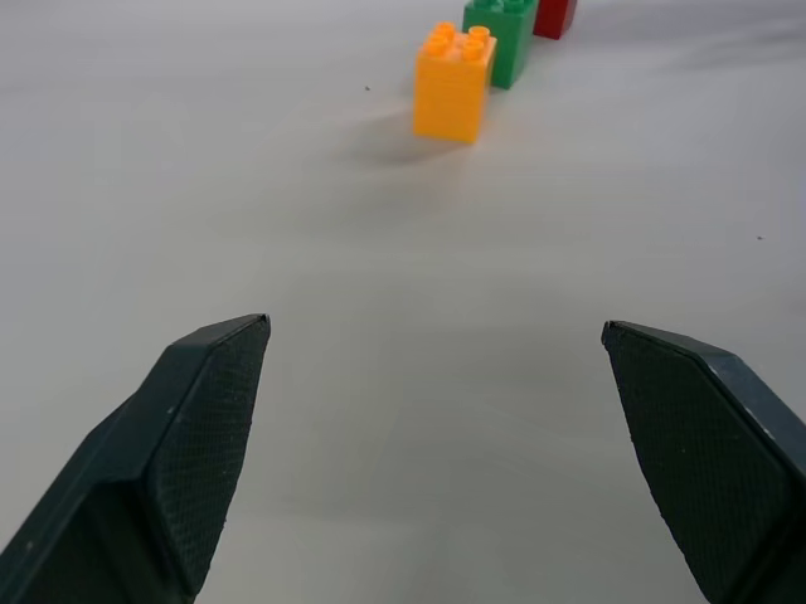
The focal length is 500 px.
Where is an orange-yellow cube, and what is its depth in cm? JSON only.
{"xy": [455, 62], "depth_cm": 22.0}
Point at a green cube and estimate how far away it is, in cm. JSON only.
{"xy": [508, 19], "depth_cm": 25.5}
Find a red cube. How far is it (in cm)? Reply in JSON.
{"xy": [561, 19], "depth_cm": 30.7}
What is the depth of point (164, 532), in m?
0.060
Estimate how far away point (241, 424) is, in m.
0.084
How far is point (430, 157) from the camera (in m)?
0.233
